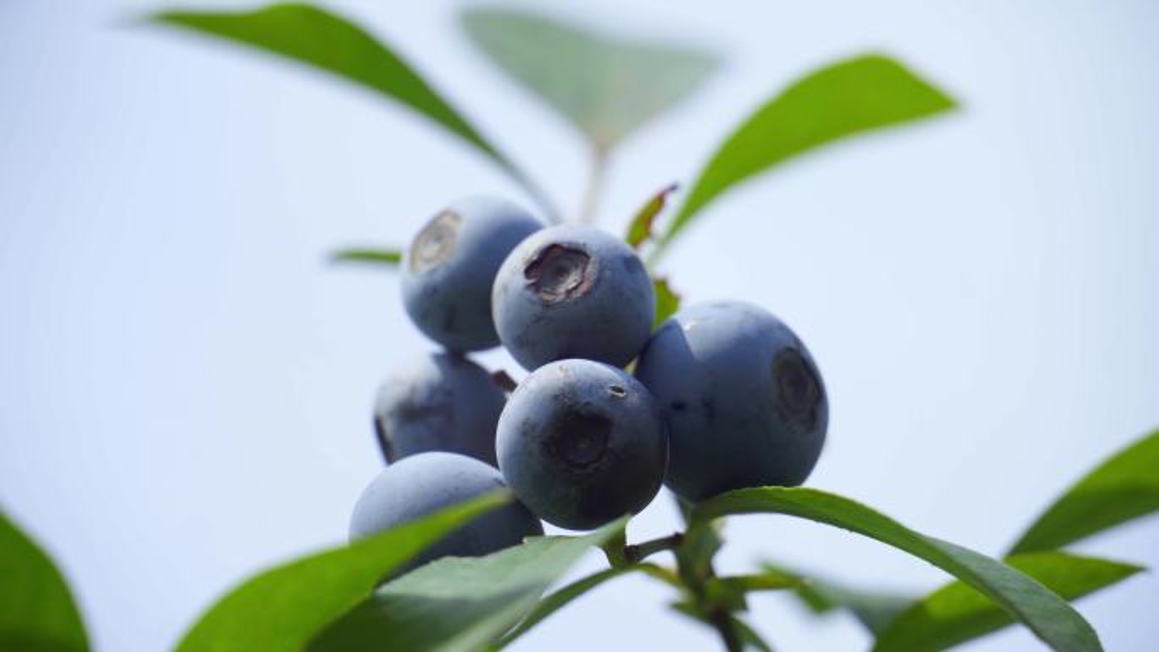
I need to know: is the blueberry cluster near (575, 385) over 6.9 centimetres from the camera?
Yes.

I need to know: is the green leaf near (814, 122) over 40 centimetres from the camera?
No.

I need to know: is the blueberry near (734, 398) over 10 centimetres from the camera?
Yes.

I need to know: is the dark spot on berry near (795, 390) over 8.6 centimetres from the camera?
Yes.

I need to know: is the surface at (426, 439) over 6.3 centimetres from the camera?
Yes.

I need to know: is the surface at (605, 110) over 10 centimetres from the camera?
Yes.

